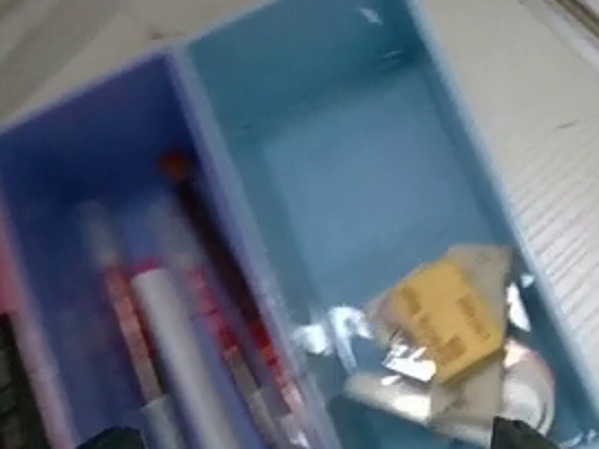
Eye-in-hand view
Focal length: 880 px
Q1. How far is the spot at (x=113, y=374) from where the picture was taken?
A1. 306 mm or so.

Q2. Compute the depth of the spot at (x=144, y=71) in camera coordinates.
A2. Maybe 288 mm.

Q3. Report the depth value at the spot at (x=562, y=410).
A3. Approximately 274 mm.

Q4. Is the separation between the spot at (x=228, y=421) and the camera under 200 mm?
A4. nope

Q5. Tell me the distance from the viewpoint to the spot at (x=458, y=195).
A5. About 314 mm from the camera.

